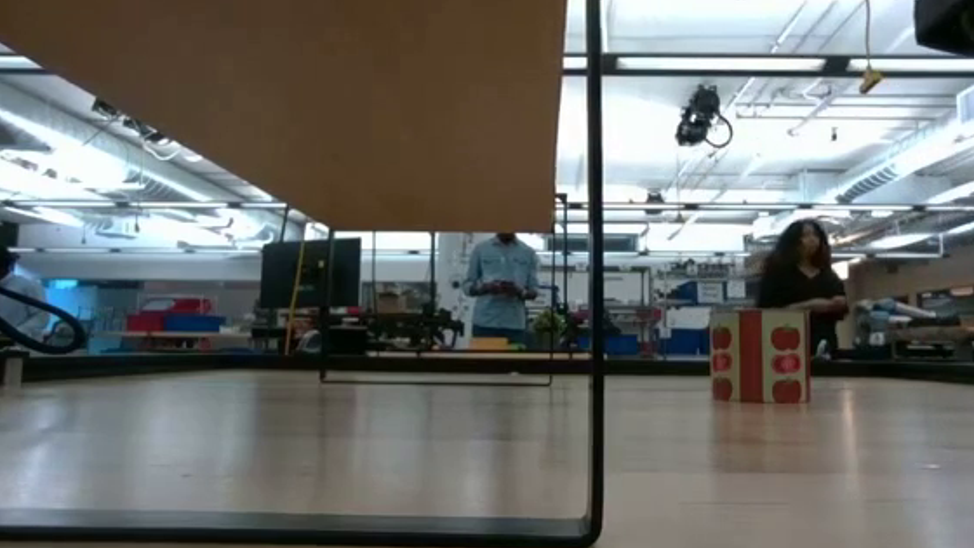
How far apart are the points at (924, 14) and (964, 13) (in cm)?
1.5
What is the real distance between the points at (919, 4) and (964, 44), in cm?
2.1
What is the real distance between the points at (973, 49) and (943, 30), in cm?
1.9
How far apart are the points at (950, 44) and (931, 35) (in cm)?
1.2
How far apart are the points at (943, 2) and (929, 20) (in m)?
0.006
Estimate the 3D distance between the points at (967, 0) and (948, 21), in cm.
0.9
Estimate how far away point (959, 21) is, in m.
0.174
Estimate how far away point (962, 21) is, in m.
0.174
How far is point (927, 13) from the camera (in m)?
0.183
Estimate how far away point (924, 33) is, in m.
0.183
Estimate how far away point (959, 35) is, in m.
0.190
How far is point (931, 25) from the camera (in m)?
0.180
